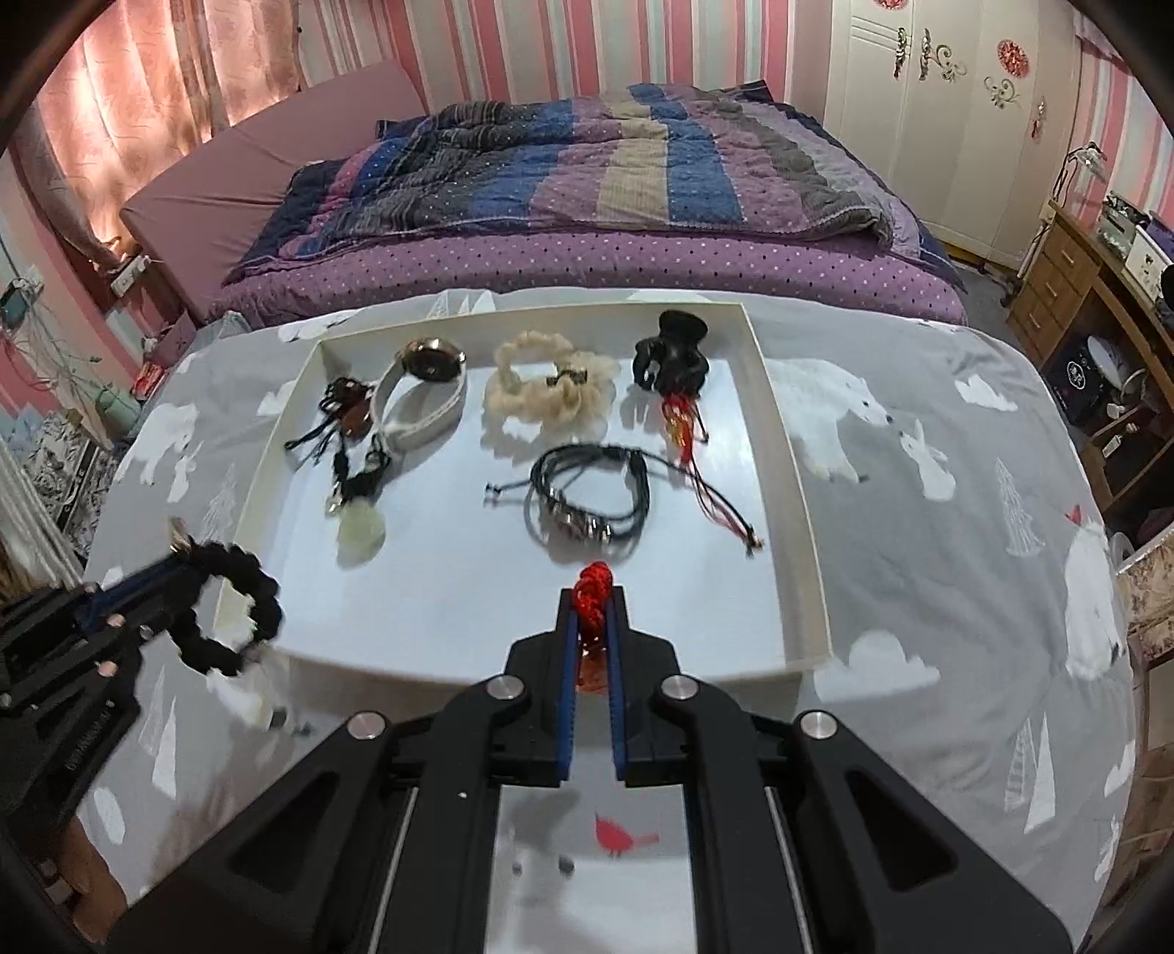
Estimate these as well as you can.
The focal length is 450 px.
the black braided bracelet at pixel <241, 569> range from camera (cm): 13
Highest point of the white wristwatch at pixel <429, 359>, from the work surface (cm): 4
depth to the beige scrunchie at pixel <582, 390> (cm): 27
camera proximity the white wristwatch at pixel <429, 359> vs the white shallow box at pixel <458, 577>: white shallow box
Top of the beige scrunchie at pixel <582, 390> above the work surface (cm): 3
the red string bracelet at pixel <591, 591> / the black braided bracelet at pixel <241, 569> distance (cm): 13
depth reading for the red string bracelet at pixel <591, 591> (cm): 12
